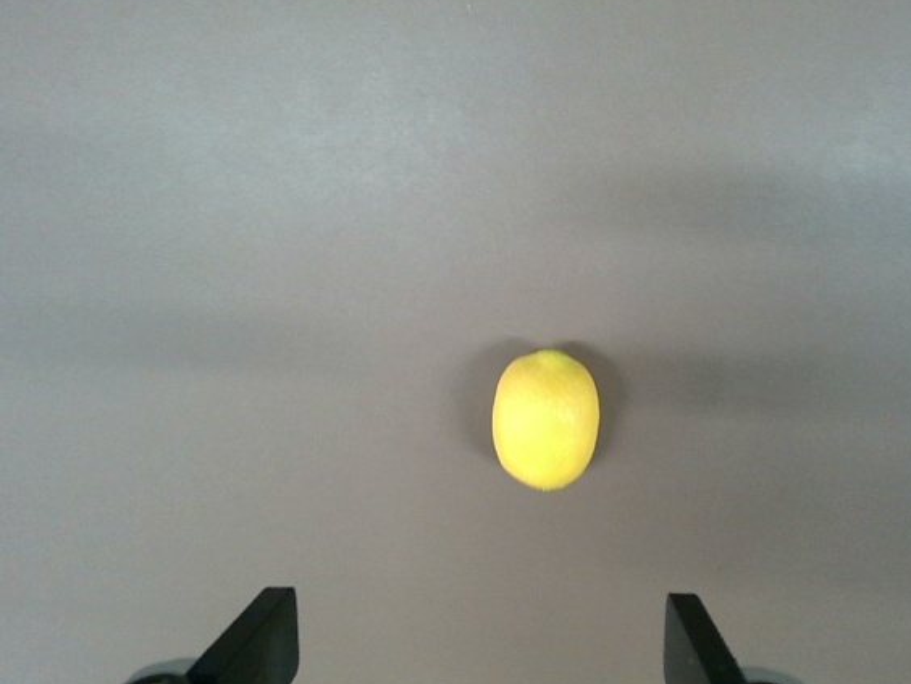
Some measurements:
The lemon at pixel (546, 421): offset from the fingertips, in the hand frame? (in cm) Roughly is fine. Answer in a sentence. I'd say 2 centimetres right, 3 centimetres up and 18 centimetres forward.
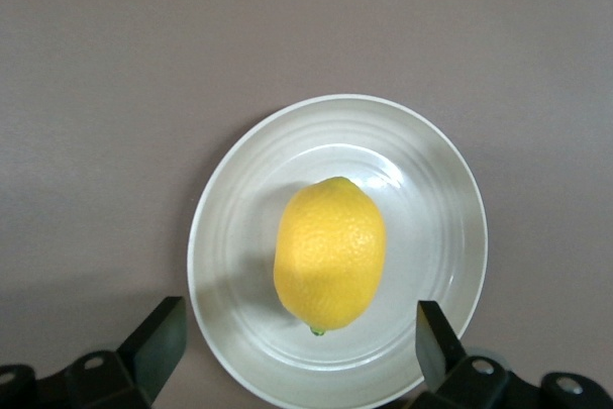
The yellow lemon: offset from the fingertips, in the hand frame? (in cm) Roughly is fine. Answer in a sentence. I'd say 1 centimetre right, 2 centimetres up and 3 centimetres forward.
